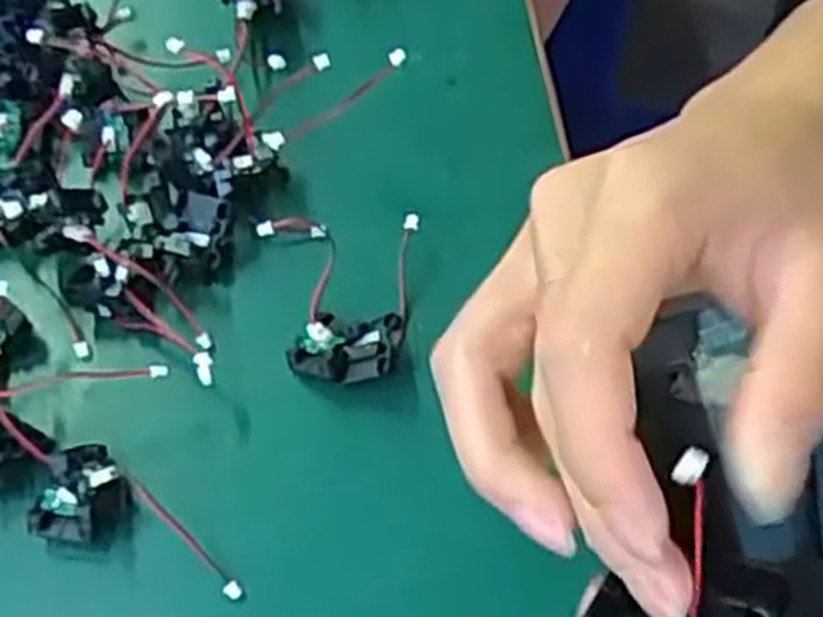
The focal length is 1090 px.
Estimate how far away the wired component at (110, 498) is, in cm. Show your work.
Edges: (27, 517), (242, 584)
Real span ≈ 6.7 cm
Span in the image = √((242 − 27)² + (584 − 517)²) = 225 px
Depth = focal length × real span ÷ span in the image = 1090 × 6.7 ÷ 225 = 32.5 cm
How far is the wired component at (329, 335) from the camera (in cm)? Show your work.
Edges: (405, 214), (382, 379)
Real span ≈ 5.5 cm
Span in the image = √((405 − 382)² + (379 − 214)²) = 167 px
Depth = focal length × real span ÷ span in the image = 1090 × 5.5 ÷ 167 = 35.9 cm
